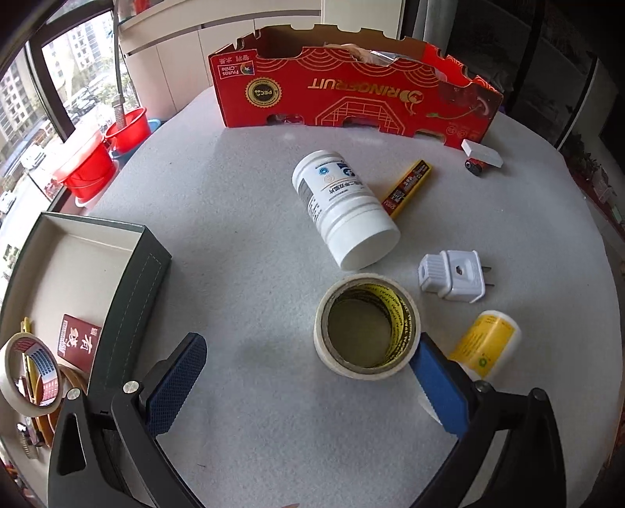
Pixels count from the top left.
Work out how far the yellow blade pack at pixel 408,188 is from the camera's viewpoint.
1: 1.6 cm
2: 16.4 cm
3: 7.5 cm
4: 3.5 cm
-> 2
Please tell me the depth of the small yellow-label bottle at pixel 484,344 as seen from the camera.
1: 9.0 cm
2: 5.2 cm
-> 1
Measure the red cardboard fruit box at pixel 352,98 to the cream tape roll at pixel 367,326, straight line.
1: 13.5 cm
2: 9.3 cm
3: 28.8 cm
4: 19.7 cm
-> 4
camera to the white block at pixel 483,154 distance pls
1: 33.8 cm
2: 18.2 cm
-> 2
